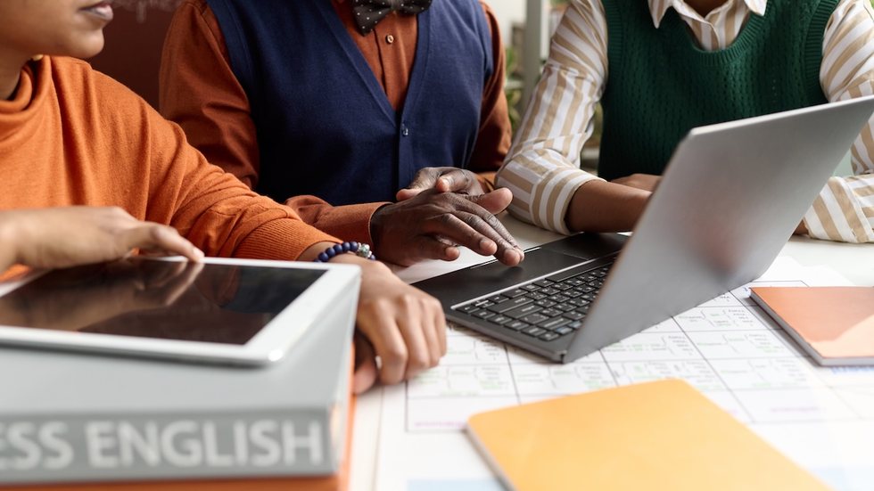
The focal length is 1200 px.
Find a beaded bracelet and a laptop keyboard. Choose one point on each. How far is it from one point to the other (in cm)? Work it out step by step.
Beaded bracelet: at (346, 249), depth ≈ 139.6 cm
Laptop keyboard: at (541, 305), depth ≈ 133.0 cm
Offset across the image ≈ 22.9 cm
Depth offset = 139.6 - 133.0 = 6.6 cm
Straight-line distance = sqrt(offset across the image^2 + depth offset^2) = sqrt(22.9^2 + 6.6^2) = 23.8 cm
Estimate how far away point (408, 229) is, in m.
1.53
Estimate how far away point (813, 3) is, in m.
1.81
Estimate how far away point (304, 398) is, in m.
0.96
